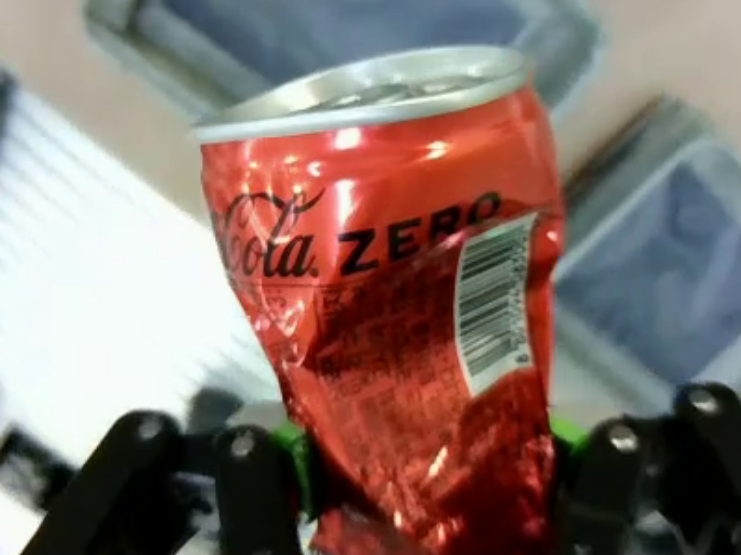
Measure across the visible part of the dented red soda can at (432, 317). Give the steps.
Real size ≈ 4.7 cm
Edges: (266, 351), (549, 294)
Size in pixels = √((549 − 266)² + (351 − 294)²) = 289 px
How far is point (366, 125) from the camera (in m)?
0.091
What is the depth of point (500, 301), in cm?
10.5
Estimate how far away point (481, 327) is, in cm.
10.5
